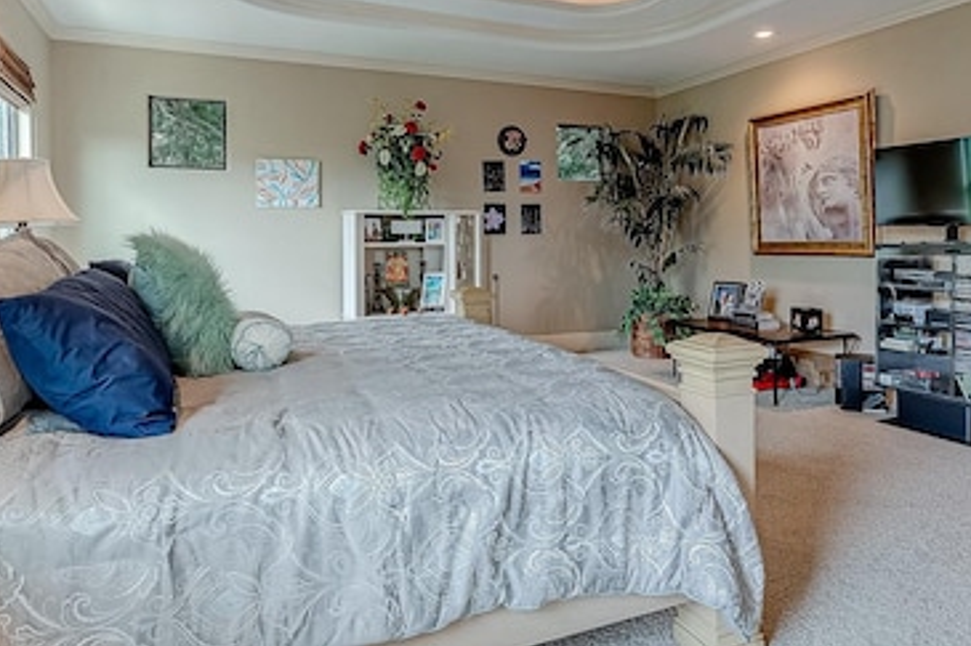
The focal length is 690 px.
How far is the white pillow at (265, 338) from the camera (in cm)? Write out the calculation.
Opposite edges: (230, 341), (293, 341)
Actual size: about 19.7 cm
Apparent size = 293 - 230 = 63 px
Depth = focal length * actual size / apparent size = 690 * 19.7 / 63 = 215.8 cm
